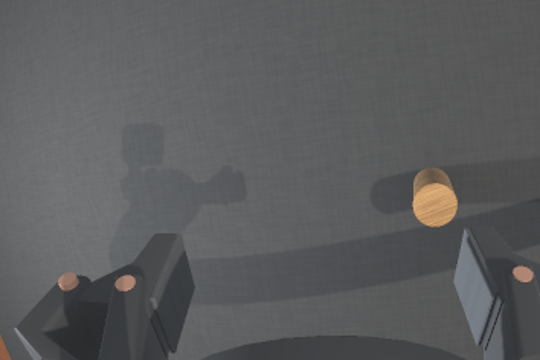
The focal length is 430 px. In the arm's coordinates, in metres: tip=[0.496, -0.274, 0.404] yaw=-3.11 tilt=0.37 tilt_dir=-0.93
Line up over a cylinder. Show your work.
Cylinder: at (433, 197)
Going straight down, the gripper lands at: (393, 132)
Error right in the image: about 0.039 m
Error up in the image: about -0.048 m
Image right, in the arm's axes = (cos(yaw), sin(yaw)) = (cos(-3.11), sin(-3.11)) = (-1.000, -0.032)
Image up, in the arm's axes = (-sin(yaw), cos(yaw)) = (0.032, -1.000)
Move = error right * image right + error up * image up = 0.039 * (-1.000, -0.032) + (-0.048) * (0.032, -1.000) = (-0.041, 0.047) m
Target = tip + move = (0.496, -0.274) + (-0.041, 0.047) = (0.455, -0.227) m
Length of the move = sqrt((-0.041)^2 + 0.047^2) = 0.062 m
Already lined up (within 0.02 m)? 0.062 >= 0.02, so no
